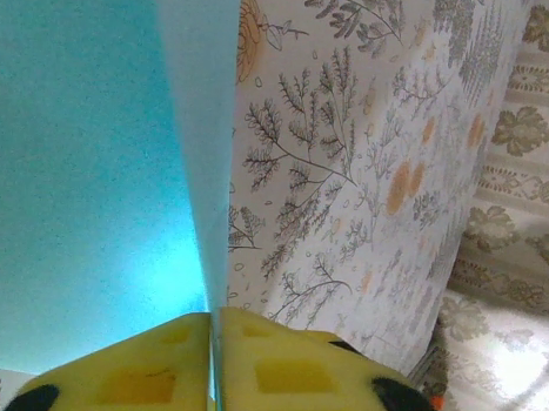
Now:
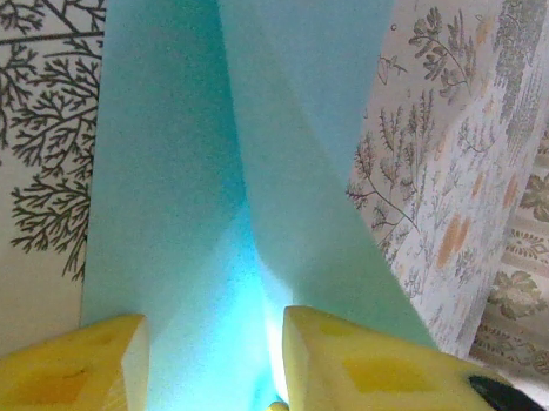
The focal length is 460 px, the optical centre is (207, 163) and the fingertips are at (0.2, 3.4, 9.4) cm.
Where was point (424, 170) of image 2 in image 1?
[352, 126]
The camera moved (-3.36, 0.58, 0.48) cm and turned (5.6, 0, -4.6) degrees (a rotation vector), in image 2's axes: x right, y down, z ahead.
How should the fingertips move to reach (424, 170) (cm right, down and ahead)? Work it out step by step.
Match in image 1: (352, 126)
Lens distortion: small
With the camera's turn undone = (352, 126) rotated by (-5.6, 0, 4.6) degrees = (352, 183)
Disparity in x = 352 - 424 = -72 px
Pixels from centre = 352 - 207 = 145 px
Depth = (focal length × move right - pixels from centre × move ahead) / disparity = (460 × (-3.36) - 145 × 0.48) / (-72) = (-1545.6 - 69.6) / (-72) = -1615.2 / (-72) = 22.4 cm
Right of the camera = (x - centre x) × depth / focal length = (424 - 207) × 22.4 / 460 = 10.6 cm
Down from the camera = (y - centre y) × depth / focal length = (170 - 163) × 22.4 / 460 = 0.3 cm
From the fingertips = (right, down, depth) - fingertips = (10.6, 0.3, 22.4) - (0.2, 3.4, 9.4) = (10.4, -3.1, 13.0) cm
If I closed now, would that point be between the fingertips? no
